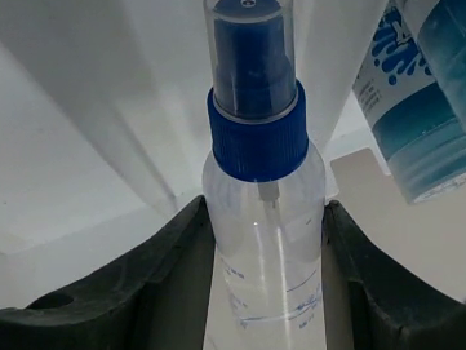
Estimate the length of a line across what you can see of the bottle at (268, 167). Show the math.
Real size ≈ 2.8 cm
Edge pixels: (204, 167), (323, 167)
Apparent size = 323 − 204 = 119 px
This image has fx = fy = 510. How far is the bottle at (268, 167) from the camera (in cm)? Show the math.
Distance = focal length × real size / apparent size = 510 × 2.8 / 119 = 12.0 cm
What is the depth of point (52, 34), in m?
0.137
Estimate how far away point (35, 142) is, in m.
0.194
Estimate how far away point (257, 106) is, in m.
0.099
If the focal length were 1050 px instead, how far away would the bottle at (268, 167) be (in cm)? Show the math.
Distance = focal length × real size / apparent size = 1050 × 2.8 / 119 = 24.7 cm
